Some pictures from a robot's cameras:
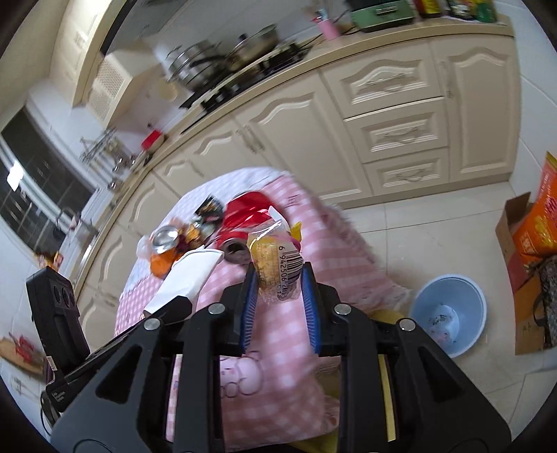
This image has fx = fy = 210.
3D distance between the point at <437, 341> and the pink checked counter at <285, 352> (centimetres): 70.7
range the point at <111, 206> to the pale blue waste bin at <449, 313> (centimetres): 218.4
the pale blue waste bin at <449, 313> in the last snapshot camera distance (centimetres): 53.3
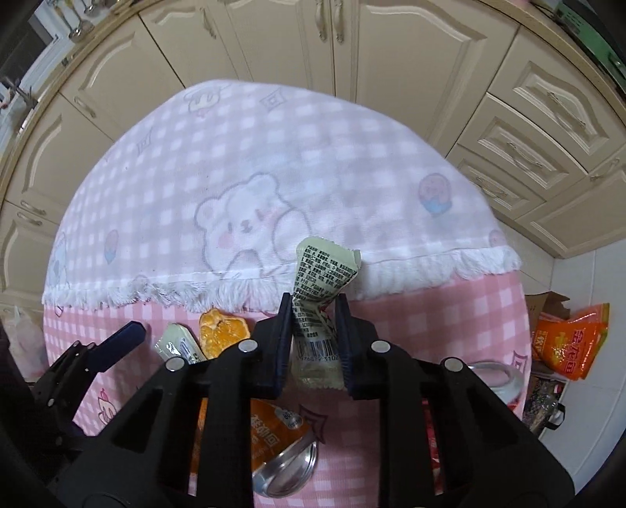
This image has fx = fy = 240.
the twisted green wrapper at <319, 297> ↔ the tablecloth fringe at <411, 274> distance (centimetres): 6.1
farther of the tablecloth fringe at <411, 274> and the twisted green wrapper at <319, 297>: tablecloth fringe
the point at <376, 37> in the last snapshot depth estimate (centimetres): 40.5
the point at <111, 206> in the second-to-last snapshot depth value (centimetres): 135.1
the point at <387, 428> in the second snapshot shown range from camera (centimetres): 4.4
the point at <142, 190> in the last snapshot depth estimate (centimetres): 17.5
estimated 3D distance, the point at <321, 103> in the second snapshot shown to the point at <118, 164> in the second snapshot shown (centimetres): 22.3
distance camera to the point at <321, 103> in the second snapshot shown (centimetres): 17.6
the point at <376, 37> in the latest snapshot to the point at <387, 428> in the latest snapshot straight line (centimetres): 64.8
